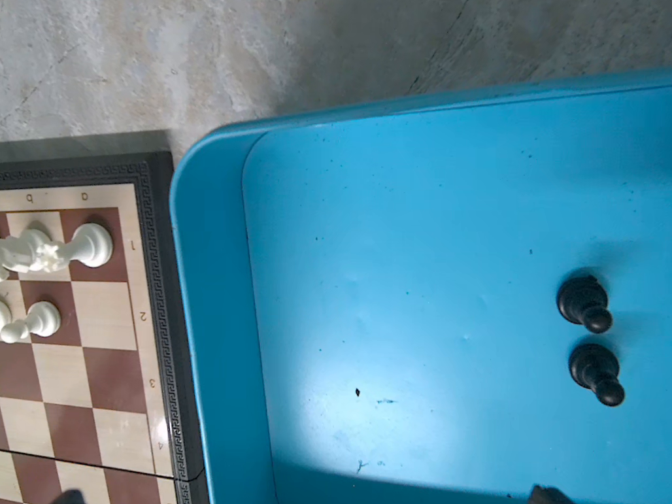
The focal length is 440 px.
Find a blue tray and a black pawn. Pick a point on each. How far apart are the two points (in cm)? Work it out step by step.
Blue tray: pixel (386, 233), depth ≈ 17.4 cm
Black pawn: pixel (591, 364), depth ≈ 15.6 cm
Gap in the image plane ≈ 8.1 cm
Depth gap = 17.4 - 15.6 = 1.8 cm
Total distance = √(gap in the image plane² + depth gap²) = √(8.1² + 1.8²) = 8.3 cm
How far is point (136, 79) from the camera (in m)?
0.19
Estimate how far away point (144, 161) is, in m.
0.18
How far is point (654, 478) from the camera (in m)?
0.17
